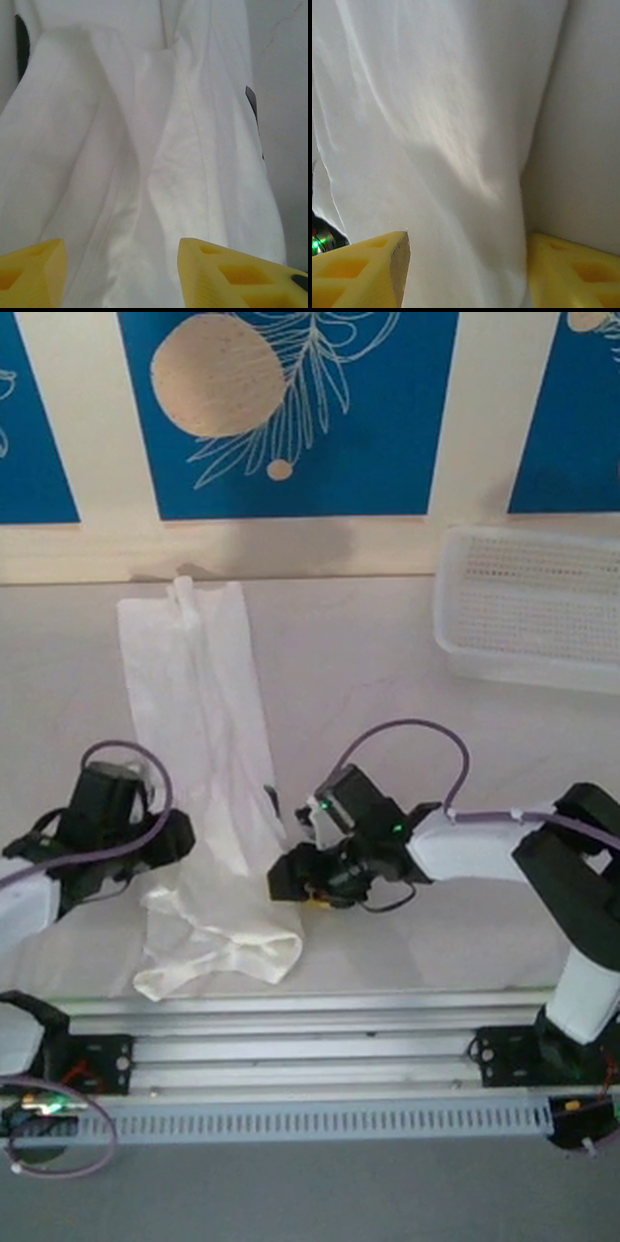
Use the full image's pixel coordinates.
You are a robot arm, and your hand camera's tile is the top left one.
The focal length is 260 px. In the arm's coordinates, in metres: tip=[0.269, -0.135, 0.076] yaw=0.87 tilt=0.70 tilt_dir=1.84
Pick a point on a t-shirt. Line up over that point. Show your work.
T-shirt: at (124, 143)
Going straight down, the gripper lands at: (80, 228)
Error right in the image ≈ 0.028 m
Error up in the image ≈ 0.049 m
Image right, in the arm's axes = (cos(yaw), sin(yaw)) = (cos(0.87), sin(0.87)) = (0.645, 0.764)
Image up, in the arm's axes = (-sin(yaw), cos(yaw)) = (-0.764, 0.645)
Move = error right × image right + error up × image up = 0.028 × (0.645, 0.764) + 0.049 × (-0.764, 0.645) = (-0.019, 0.053) m
New position = tip + move = (0.269, -0.135) + (-0.019, 0.053) = (0.250, -0.082) m
Distance to move = √((-0.019)² + 0.053²) = 0.056 m
Lined up before the move (within 0.02 m)? 0.056 ≥ 0.02, so no
